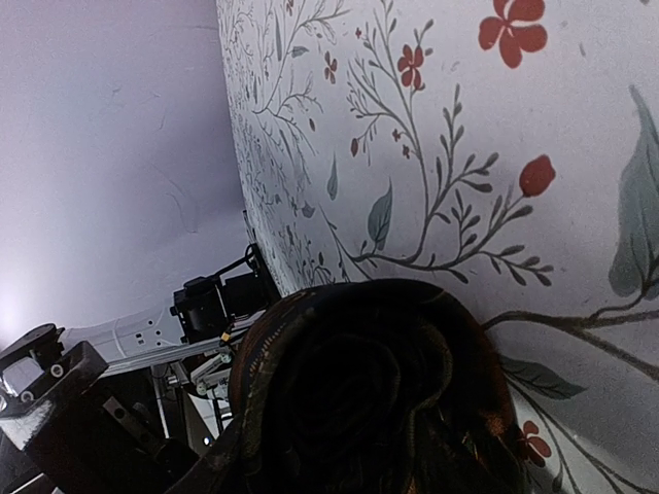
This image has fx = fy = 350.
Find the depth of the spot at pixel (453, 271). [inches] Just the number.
3.6

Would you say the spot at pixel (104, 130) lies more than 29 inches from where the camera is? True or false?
False.

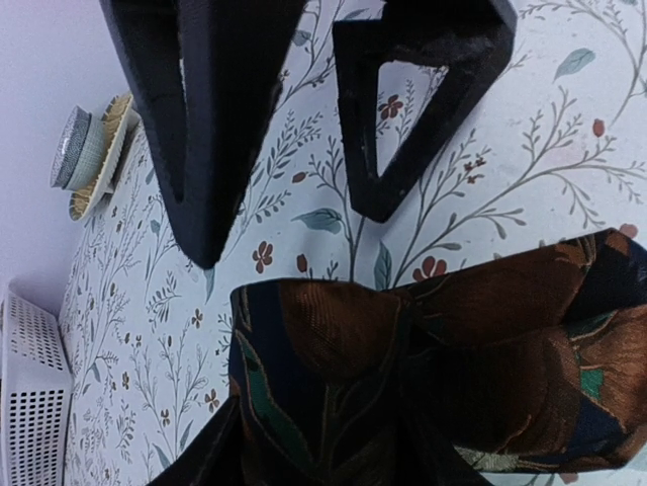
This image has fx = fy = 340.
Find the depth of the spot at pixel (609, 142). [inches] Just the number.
3.8

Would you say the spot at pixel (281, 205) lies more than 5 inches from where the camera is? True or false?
True.

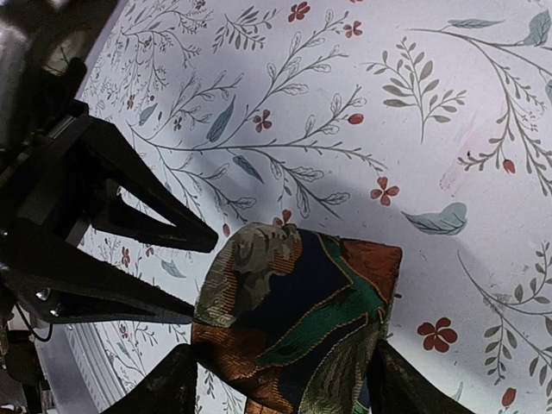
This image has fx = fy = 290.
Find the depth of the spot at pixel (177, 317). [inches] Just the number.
4.5

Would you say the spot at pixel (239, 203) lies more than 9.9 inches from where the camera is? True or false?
False.

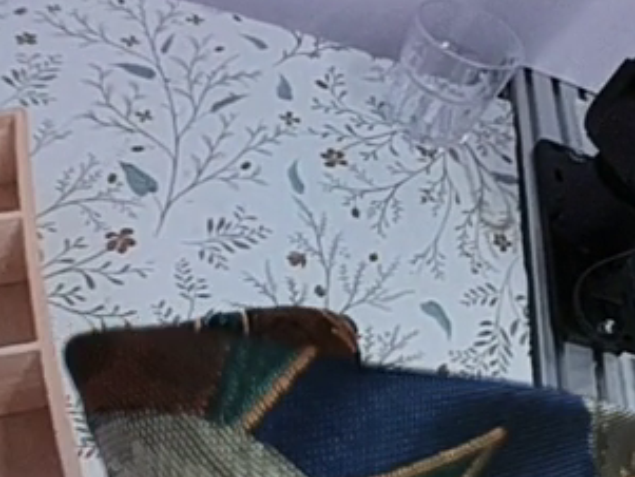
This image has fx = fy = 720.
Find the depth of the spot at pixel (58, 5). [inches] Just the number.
21.1

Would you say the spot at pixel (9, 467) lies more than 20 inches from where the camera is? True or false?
False.

